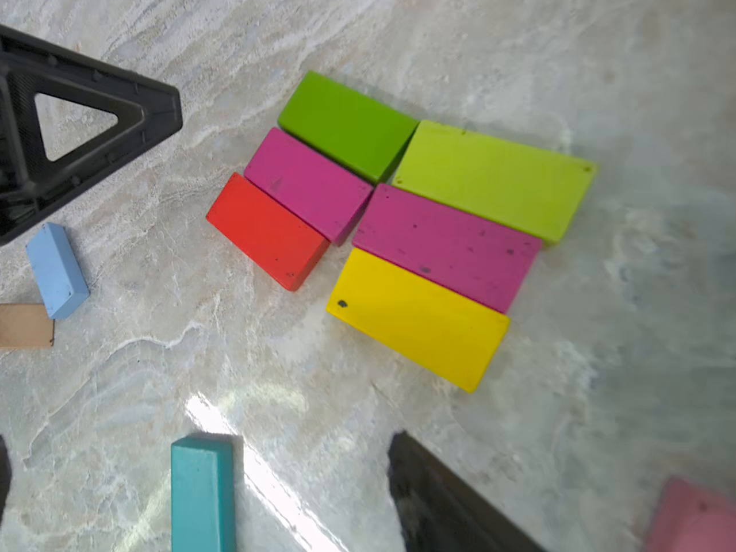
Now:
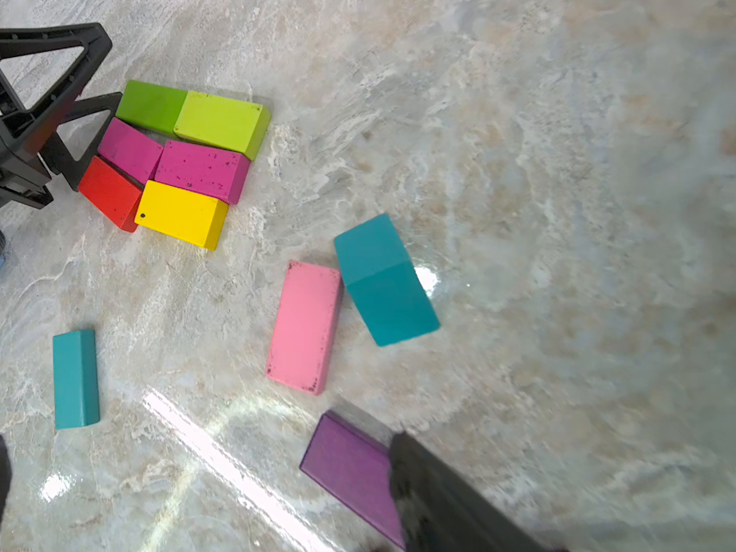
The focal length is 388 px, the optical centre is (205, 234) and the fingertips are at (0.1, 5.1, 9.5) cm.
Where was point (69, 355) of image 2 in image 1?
[200, 483]
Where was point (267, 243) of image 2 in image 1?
[596, 415]
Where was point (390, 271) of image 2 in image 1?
out of view
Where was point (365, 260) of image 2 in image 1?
out of view
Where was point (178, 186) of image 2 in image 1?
[406, 268]
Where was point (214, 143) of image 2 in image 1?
[480, 213]
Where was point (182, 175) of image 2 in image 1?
[410, 249]
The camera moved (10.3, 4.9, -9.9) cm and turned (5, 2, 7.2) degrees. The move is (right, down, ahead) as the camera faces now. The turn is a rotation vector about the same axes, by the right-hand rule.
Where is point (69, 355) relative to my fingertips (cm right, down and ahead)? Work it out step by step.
In image 1: (200, 483)
Lens distortion: small
With the camera's turn undone = (200, 483) rotated by (-5, -2, -7.2) degrees = (221, 533)
Parallax in y = 533 − 355 = 178 px
Pixels from centre = 533 − 234 = 299 px
Depth = (focal length × move down − pixels from centre × move ahead) / parallax = (388 × 4.9 − 299 × (-9.9)) / 178 = (1901.2 − (-2960.1)) / 178 = 4861.3 / 178 = 27.3 cm
Right of the camera ≈ -9.5 cm
Down from the camera ≈ 7.9 cm
Offset = (right, down, depth) − fingertips = (-9.5, 7.9, 27.3) − (0.1, 5.1, 9.5) = (-9.6, 2.8, 17.8) cm
Between the fingers? no
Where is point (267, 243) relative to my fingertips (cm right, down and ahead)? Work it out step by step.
In image 1: (596, 415)
Lens distortion: small
With the camera's turn undone = (596, 415) rotated by (-5, -2, -7.2) degrees = (606, 400)
Parallax in x = 606 − 267 = 339 px
Pixels from centre = 606 − 205 = 401 px
Depth = (focal length × move right − pixels from centre × move ahead) / parallax = (388 × 10.3 − 401 × (-9.9)) / 339 = (3996.4 − (-3969.9)) / 339 = 7966.3 / 339 = 23.5 cm
Right of the camera = (x − centre x) × depth / focal length = (267 − 205) × 23.5 / 388 = 3.8 cm
Down from the camera = (y − centre y) × depth / focal length = (243 − 234) × 23.5 / 388 = 0.5 cm
Offset = (right, down, depth) − fingertips = (3.8, 0.5, 23.5) − (0.1, 5.1, 9.5) = (3.7, -4.6, 14.0) cm
Between the fingers? no
